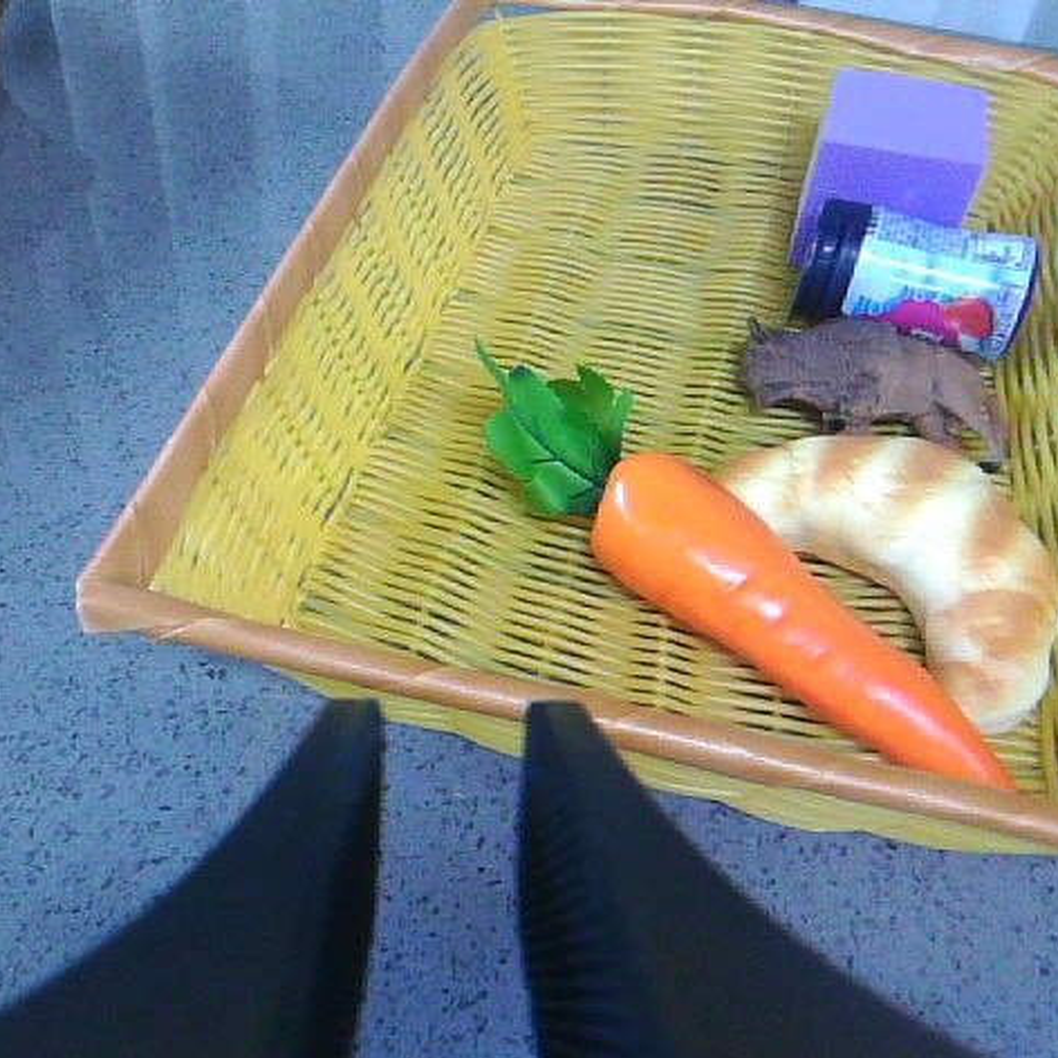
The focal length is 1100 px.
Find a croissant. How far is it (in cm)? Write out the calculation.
Position in the image: (922, 550)
Edge pixels: (816, 438), (1050, 660)
Apparent span = sqrt((1050 - 816)**2 + (660 - 438)**2) = 323 px
Real span ~ 9.1 cm
Distance from the camera = focal length * real span / apparent span = 1100 * 9.1 / 323 = 31.0 cm
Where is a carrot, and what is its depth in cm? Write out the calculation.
Position in the image: (772, 606)
Edge pixels: (688, 627), (775, 533)
Apparent span = sqrt((775 - 688)**2 + (627 - 533)**2) = 128 px
Real span ~ 3.7 cm
Distance from the camera = focal length * real span / apparent span = 1100 * 3.7 / 128 = 31.8 cm
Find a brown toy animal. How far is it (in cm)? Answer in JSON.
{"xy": [875, 375], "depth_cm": 38.0}
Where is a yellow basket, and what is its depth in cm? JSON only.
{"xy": [281, 637], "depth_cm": 23.7}
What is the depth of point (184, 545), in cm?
27.2
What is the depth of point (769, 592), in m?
0.30
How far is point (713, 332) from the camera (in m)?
0.43
